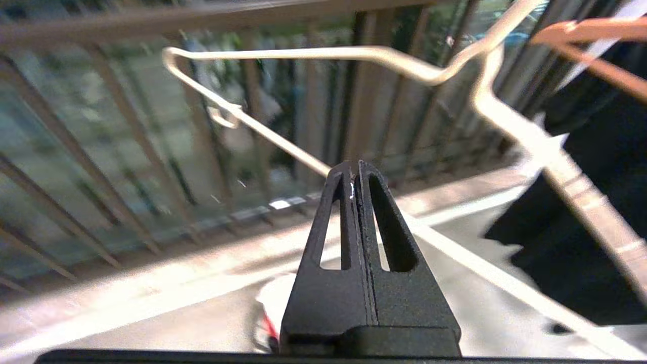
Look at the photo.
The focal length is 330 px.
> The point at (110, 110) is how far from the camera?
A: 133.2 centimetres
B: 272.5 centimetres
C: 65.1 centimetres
C: 65.1 centimetres
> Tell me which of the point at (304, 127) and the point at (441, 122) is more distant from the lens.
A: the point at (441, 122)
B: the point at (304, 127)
A: the point at (441, 122)
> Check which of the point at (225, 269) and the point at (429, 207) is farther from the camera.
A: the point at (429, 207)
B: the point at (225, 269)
A: the point at (429, 207)
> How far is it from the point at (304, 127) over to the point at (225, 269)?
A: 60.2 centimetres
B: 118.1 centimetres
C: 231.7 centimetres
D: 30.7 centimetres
A: 60.2 centimetres
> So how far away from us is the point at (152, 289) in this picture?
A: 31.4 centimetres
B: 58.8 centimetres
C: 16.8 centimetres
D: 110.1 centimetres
D: 110.1 centimetres
